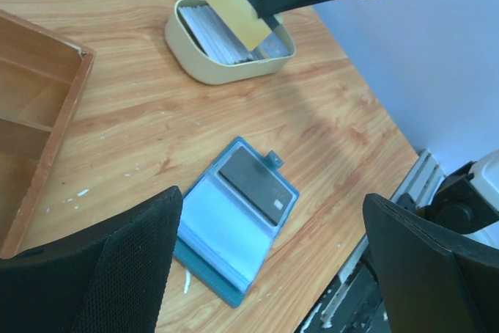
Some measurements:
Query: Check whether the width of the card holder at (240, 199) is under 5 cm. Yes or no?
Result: No
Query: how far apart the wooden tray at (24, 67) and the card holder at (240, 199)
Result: About 22.0 cm.
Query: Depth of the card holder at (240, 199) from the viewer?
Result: Its depth is about 32.6 cm.
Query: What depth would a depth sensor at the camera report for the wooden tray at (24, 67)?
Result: 26.2 cm, roughly.
